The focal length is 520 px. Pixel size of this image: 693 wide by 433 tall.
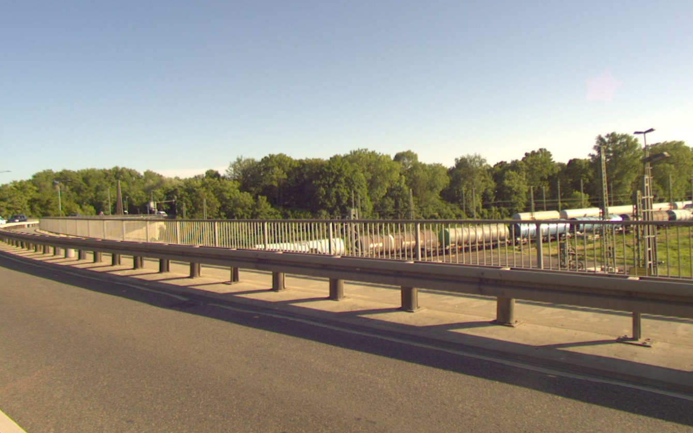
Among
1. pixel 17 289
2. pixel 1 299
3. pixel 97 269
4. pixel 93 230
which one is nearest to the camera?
pixel 1 299

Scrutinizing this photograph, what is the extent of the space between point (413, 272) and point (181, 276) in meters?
5.85

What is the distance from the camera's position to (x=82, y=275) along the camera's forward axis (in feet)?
40.3

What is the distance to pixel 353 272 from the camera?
7016 millimetres

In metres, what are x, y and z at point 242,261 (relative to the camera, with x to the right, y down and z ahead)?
(-1.76, 0.73, 8.75)

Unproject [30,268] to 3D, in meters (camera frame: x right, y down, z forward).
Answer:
(-8.91, 1.42, 14.53)

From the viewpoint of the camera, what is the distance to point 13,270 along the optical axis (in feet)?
46.2

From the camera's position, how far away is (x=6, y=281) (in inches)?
451

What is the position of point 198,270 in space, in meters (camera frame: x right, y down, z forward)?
(-2.97, 1.05, 10.37)

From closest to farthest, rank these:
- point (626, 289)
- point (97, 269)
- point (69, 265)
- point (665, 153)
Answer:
point (626, 289) < point (97, 269) < point (69, 265) < point (665, 153)

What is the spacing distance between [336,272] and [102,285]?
5894 millimetres

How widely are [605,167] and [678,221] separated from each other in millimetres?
56202

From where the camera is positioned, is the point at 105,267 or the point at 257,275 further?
the point at 105,267

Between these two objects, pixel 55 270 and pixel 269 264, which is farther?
pixel 55 270

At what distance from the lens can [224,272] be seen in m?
10.9

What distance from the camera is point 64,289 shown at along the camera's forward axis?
10119mm

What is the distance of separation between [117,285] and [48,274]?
395 cm

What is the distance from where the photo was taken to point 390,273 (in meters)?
6.67

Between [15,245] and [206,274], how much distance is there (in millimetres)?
15789

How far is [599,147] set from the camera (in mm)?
57453

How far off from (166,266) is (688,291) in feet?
31.8

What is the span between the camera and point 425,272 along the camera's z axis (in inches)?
250

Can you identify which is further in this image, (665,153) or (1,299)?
(665,153)
